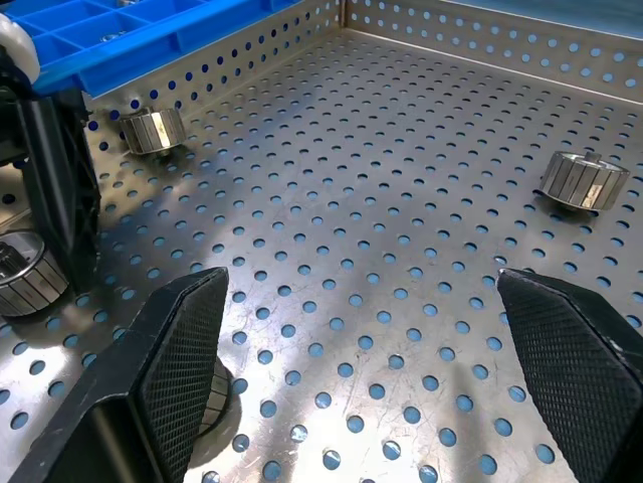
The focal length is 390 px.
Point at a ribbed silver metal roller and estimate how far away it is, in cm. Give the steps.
Position in the image: (586, 181)
Opposite edges: (570, 205), (596, 154)
Span in the image = √((596 − 570)² + (205 − 154)²) = 57 px
Actual span ≈ 3.3 cm
Distance = focal length × actual span ÷ span in the image = 390 × 3.3 ÷ 57 = 22.6 cm
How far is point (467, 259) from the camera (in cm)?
19.8
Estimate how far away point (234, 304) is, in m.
0.182
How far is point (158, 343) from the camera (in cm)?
6.6
